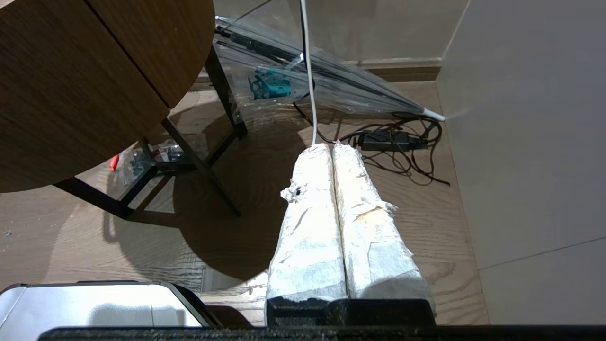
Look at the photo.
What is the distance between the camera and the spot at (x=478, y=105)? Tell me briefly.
The range from the camera to the spot at (x=478, y=105) is 61.3 cm.

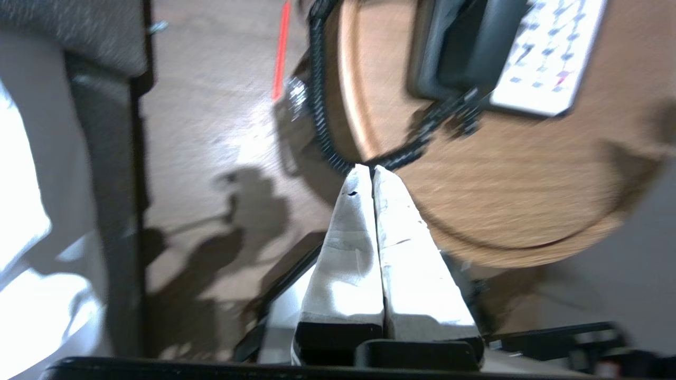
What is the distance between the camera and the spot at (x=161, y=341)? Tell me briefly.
The range from the camera to the spot at (x=161, y=341) is 83.2 cm.

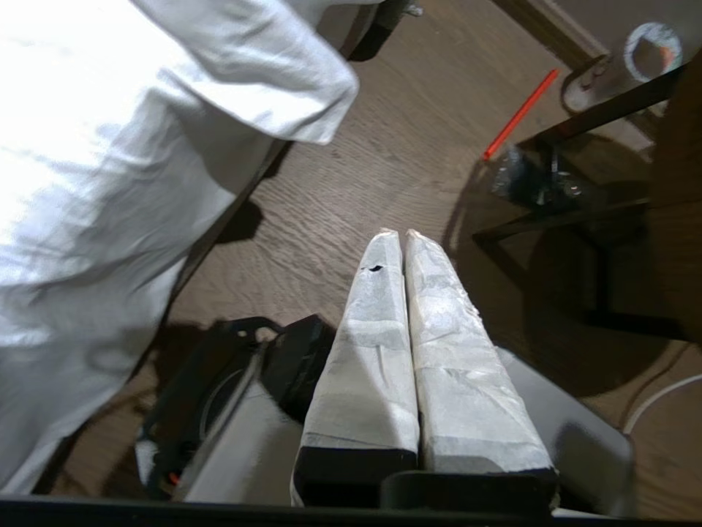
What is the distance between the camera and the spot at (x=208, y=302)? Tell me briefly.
The range from the camera to the spot at (x=208, y=302) is 78.5 cm.

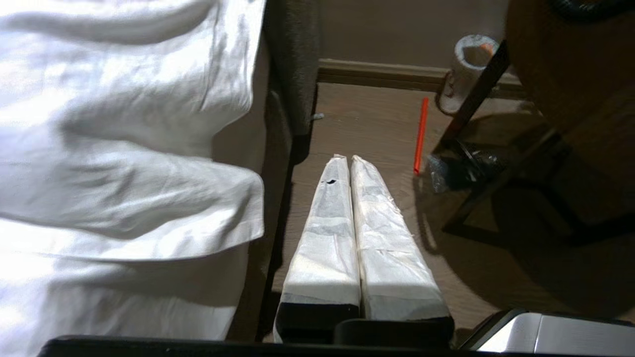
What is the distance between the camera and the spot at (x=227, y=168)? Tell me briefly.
The range from the camera to the spot at (x=227, y=168) is 22.6 cm.

